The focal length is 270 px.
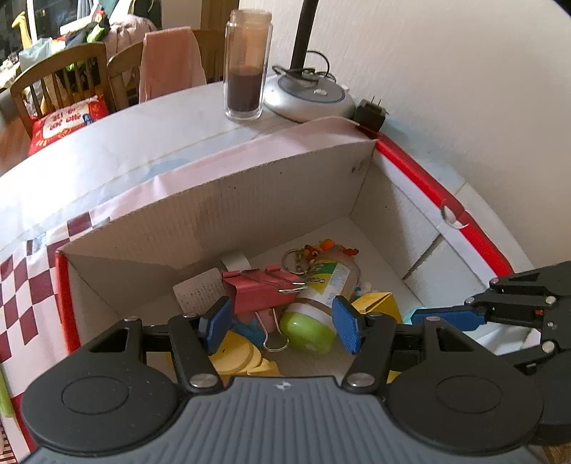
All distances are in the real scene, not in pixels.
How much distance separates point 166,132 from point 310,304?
0.33 m

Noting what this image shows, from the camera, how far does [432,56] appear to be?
37.7cm

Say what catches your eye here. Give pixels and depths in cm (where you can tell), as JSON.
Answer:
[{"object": "red binder clip", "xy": [262, 291], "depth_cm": 18.6}, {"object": "key ring", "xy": [296, 255]}, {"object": "glass jar", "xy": [248, 86]}, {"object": "green lid", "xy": [307, 332], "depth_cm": 18.2}, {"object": "plug adapter", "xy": [369, 114], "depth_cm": 39.7}, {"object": "yellow carton", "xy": [375, 303], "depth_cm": 18.4}]

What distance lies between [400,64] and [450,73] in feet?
0.38

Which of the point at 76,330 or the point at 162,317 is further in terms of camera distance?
the point at 162,317

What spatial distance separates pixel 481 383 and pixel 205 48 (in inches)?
37.22

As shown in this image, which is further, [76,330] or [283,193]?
[283,193]

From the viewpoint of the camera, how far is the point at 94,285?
6.38 inches

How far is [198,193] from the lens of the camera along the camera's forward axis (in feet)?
0.56

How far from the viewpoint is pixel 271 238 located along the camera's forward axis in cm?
25.2

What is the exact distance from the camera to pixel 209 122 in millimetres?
381

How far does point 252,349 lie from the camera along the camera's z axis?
17.2 cm

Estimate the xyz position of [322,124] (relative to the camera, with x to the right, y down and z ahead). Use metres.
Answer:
(0.064, -0.181, 0.395)

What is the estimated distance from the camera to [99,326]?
0.14 m

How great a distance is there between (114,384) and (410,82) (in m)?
0.63

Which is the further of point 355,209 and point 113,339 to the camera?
point 355,209

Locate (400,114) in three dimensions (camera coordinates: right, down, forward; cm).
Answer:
(26.6, -27.8, 51.2)

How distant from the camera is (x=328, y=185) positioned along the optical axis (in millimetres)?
242
